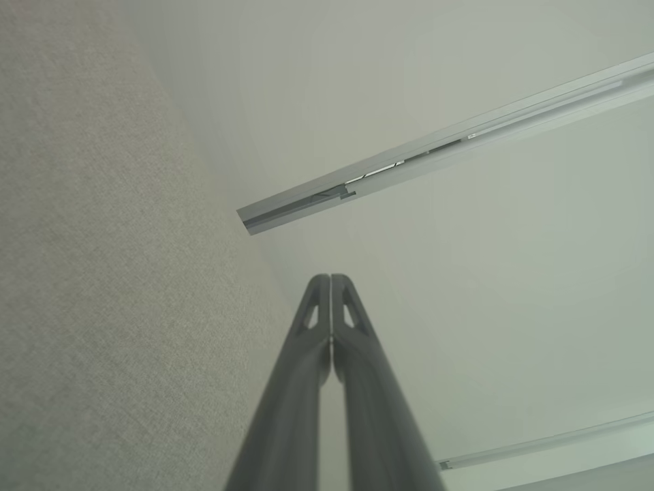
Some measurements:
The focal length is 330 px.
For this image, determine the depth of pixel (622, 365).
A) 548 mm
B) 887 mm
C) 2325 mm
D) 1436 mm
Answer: B
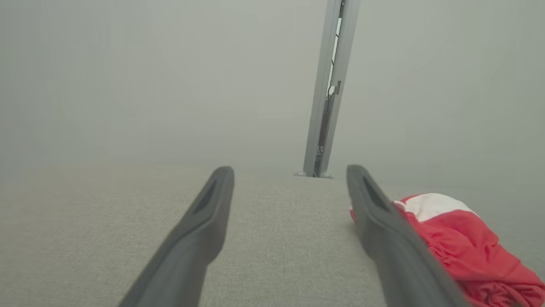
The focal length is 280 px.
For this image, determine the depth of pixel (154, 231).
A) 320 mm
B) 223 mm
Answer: A
